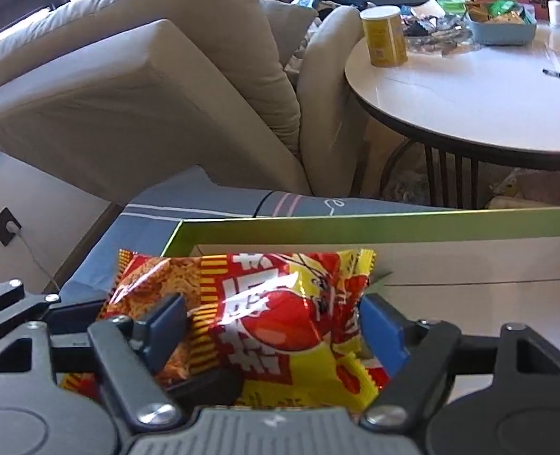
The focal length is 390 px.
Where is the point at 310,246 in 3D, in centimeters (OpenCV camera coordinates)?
(1.9, 1.2, 24.8)

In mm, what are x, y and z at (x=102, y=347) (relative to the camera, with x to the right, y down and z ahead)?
(-40, 28, 79)

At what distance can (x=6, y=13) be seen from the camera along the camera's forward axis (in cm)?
86.8

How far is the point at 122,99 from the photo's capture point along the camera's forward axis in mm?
414

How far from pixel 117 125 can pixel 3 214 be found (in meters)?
0.725

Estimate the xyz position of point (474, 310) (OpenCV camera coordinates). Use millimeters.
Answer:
(125, 54, 227)

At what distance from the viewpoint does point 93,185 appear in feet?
2.536

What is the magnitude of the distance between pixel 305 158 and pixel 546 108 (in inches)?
17.51

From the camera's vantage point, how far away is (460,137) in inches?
20.41

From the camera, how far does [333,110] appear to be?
2.351 ft

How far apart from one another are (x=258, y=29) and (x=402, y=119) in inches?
10.53

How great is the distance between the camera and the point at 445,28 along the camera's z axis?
767mm

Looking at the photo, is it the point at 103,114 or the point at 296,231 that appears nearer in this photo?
the point at 296,231

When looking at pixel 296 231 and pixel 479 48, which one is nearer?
pixel 296 231

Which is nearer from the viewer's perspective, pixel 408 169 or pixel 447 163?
pixel 447 163

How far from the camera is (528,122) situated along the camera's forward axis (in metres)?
0.495

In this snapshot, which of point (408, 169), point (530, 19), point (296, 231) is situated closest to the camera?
point (296, 231)

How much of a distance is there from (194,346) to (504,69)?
0.755 metres

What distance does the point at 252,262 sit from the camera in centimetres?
14.9

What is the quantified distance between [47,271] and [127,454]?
1.242 meters

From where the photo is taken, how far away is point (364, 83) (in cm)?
71.4

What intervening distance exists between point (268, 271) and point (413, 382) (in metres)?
0.087

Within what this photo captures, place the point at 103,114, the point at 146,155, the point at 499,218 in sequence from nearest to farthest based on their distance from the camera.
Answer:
the point at 499,218 → the point at 103,114 → the point at 146,155
